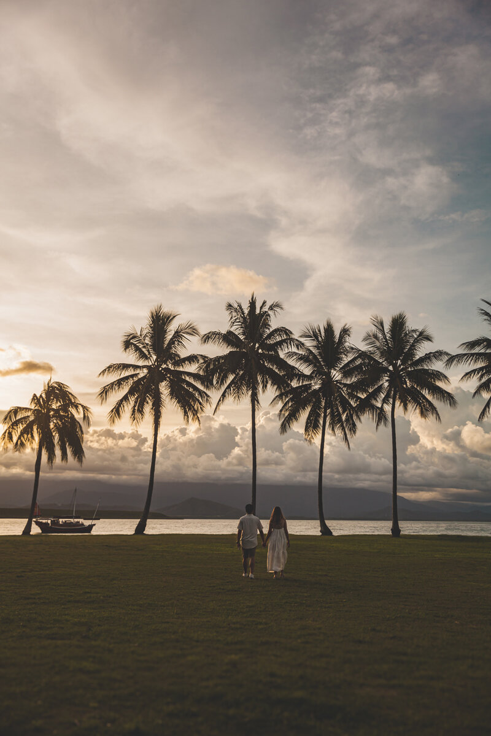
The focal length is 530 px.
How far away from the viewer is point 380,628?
8.82 m

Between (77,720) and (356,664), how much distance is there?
3502 mm

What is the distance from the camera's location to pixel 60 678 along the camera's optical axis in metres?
6.02

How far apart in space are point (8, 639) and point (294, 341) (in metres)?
29.3

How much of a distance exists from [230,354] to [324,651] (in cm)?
2710

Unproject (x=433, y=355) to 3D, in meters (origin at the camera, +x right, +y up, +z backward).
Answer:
(13.07, 0.88, -37.16)

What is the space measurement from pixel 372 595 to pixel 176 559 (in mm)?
9478

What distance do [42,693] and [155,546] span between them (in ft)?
66.7

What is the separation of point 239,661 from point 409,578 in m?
10.2

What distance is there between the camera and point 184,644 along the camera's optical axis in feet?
25.0

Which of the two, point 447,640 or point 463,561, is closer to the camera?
point 447,640

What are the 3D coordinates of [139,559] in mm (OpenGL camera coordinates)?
(-3838, -6954, -19328)

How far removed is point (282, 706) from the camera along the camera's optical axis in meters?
5.28

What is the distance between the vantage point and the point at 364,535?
127ft

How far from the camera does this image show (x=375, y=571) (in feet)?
55.2

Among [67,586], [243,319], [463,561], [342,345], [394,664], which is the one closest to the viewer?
[394,664]

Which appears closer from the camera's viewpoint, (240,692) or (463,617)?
(240,692)

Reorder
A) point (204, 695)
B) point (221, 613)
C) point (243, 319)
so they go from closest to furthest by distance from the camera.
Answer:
1. point (204, 695)
2. point (221, 613)
3. point (243, 319)

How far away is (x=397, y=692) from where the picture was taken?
5762 mm

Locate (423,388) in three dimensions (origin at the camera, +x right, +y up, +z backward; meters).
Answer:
(12.40, -1.44, -37.22)

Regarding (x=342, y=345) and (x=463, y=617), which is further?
(x=342, y=345)

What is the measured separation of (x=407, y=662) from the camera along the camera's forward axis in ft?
22.6

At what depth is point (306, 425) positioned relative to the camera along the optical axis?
134 feet
